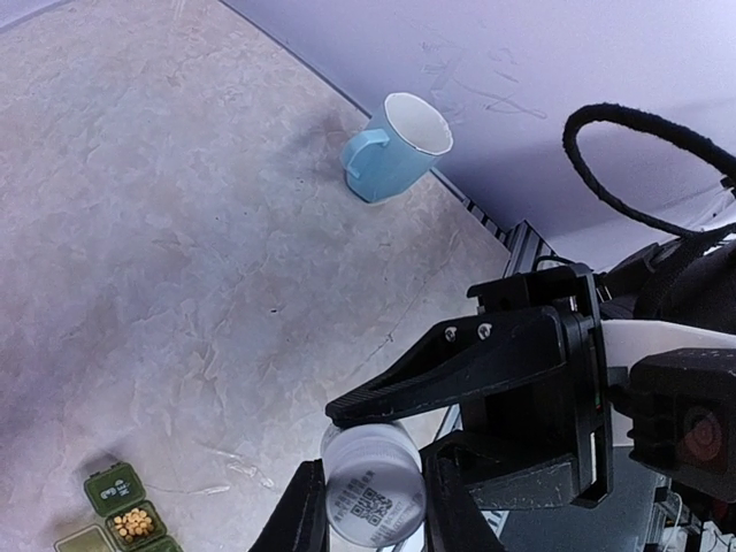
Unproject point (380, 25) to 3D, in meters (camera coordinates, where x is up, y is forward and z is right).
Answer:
(0.356, 0.503, 0.015)

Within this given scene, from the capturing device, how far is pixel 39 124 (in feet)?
0.959

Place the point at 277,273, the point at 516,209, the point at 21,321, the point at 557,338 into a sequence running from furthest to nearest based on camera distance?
the point at 516,209 → the point at 277,273 → the point at 21,321 → the point at 557,338

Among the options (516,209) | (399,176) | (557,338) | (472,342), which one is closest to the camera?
(557,338)

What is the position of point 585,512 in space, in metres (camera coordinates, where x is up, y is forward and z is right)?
(-0.321, 0.435, 0.295)

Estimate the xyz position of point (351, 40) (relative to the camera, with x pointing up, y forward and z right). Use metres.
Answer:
(0.353, 0.539, -0.027)

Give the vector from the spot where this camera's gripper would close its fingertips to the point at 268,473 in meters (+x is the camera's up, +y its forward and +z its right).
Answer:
(-0.106, 0.197, -0.081)

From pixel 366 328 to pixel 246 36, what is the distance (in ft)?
1.408

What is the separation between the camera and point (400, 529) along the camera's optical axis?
81 mm

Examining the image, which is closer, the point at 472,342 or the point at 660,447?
the point at 660,447

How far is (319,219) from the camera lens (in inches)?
16.40

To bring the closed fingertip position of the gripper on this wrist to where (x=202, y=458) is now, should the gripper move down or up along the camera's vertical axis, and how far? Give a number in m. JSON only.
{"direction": "down", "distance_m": 0.088}

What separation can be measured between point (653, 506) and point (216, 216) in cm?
81.9

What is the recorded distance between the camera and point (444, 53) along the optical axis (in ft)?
1.615

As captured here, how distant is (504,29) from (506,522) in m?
0.587

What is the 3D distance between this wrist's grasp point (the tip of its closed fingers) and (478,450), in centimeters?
6.7

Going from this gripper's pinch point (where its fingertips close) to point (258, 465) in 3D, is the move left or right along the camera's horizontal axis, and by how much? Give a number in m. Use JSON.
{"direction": "left", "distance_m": 0.089}

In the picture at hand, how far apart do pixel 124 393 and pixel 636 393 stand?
0.315 metres

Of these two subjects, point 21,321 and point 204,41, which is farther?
point 204,41

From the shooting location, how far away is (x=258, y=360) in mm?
327

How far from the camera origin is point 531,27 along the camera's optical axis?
412 mm

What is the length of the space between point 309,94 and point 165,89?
187 mm

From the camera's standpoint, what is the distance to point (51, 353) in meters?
0.240

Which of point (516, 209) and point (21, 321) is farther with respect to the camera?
point (516, 209)

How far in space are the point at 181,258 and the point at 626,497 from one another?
2.292ft

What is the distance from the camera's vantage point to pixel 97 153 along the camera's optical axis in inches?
12.50

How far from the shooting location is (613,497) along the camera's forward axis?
1.555ft
